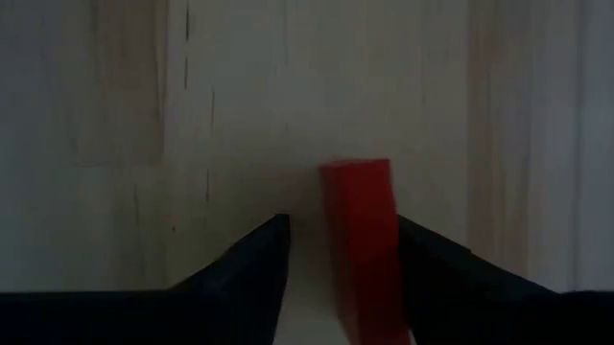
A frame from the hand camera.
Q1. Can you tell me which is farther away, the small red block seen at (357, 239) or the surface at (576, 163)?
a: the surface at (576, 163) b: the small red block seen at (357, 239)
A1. a

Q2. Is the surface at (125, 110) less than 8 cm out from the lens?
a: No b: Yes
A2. a

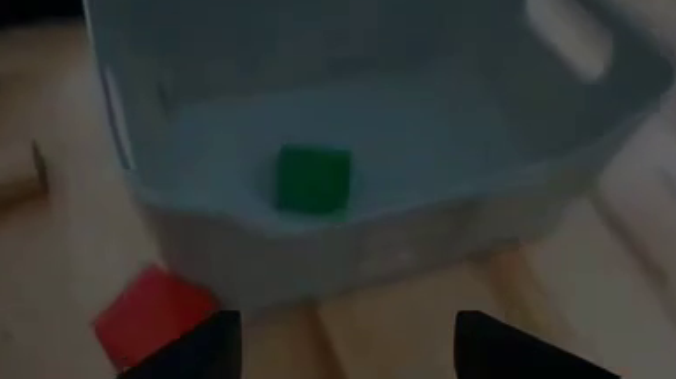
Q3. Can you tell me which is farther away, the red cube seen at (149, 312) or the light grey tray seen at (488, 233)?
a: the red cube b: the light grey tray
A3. b

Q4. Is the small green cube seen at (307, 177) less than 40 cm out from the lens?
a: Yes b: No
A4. a

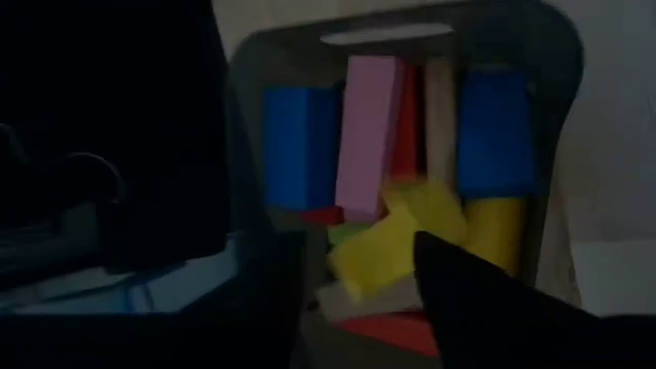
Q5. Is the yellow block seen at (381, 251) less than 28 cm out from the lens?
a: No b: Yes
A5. b

